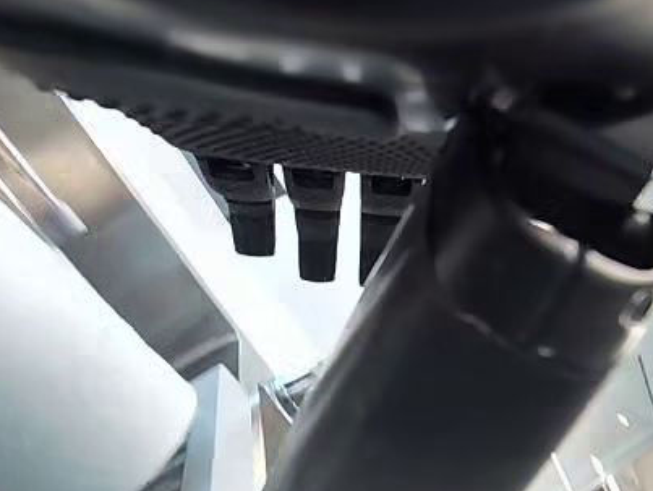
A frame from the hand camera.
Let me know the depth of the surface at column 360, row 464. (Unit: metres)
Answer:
0.067 metres from the camera.
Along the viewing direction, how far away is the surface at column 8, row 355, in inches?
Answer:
Looks like 6.7 inches.
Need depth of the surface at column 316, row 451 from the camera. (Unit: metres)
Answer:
Close to 0.072 metres.
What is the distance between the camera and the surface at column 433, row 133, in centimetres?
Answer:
Roughly 6.4 centimetres.
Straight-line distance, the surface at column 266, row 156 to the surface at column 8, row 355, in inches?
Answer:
Roughly 5.2 inches in a straight line.
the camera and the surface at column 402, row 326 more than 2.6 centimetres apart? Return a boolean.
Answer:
True
